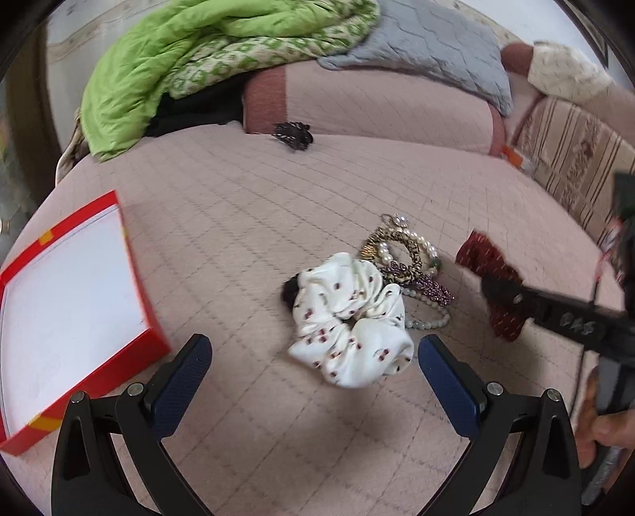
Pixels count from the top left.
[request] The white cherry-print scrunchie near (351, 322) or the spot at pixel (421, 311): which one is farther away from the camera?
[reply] The spot at pixel (421, 311)
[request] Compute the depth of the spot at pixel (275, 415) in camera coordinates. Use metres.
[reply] 0.125 m
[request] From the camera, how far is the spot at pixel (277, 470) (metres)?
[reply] 0.100 m
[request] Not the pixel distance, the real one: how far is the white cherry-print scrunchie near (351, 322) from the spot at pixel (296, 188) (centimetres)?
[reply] 21.2 cm
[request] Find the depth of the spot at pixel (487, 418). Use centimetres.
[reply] 4.8 cm
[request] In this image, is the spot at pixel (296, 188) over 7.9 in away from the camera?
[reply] Yes
